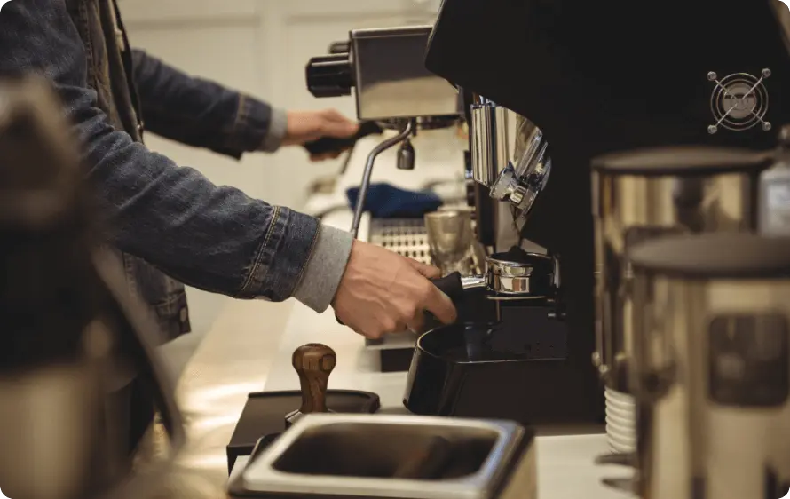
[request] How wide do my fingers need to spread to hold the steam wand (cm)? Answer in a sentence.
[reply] To fit around the steam wand, the fingers should spread 1 centimeter.
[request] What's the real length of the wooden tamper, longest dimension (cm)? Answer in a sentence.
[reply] The maximum extent of the wooden tamper is roughly 9 centimeters.
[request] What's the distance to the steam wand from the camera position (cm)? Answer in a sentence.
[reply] The depth at the steam wand is 196 centimeters.
